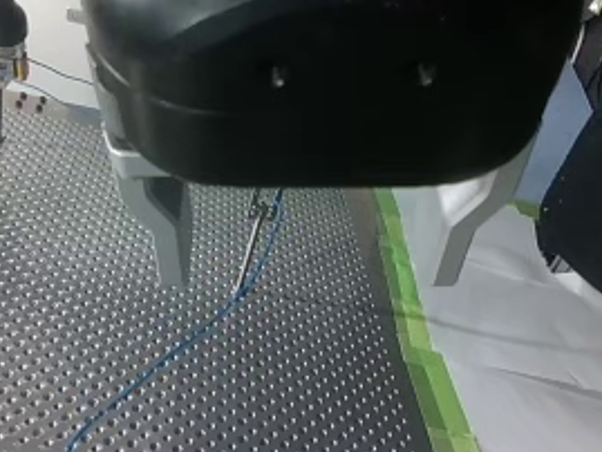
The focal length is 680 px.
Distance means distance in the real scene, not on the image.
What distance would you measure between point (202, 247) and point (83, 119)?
13.41 inches

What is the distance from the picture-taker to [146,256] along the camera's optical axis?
80.2 centimetres

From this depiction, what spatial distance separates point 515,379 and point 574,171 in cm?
43.1

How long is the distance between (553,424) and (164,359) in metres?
0.44

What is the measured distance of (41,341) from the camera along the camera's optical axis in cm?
64.8

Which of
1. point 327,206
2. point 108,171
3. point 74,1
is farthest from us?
point 74,1

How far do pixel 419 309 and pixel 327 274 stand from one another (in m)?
0.12

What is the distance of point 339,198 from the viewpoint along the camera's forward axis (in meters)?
1.05

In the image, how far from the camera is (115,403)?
2.008 feet

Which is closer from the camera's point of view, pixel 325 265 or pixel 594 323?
pixel 325 265

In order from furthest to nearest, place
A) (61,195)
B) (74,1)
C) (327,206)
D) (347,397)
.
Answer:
(74,1), (327,206), (61,195), (347,397)

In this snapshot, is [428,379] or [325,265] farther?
[325,265]

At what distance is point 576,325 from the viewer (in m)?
0.96

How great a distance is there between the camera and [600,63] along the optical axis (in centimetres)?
147.3

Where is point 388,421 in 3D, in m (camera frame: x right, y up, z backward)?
(0.088, -0.199, -0.694)

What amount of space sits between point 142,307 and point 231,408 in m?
0.16

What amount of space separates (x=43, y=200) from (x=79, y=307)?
0.665 ft

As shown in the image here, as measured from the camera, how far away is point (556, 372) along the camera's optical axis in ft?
2.82

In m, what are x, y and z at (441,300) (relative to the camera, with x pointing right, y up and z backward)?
(0.186, -0.099, -0.912)

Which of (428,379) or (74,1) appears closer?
(428,379)

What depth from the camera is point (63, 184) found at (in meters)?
0.88

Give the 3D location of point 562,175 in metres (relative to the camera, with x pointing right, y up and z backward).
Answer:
(0.419, 0.080, -1.132)

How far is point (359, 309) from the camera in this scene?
0.83 metres
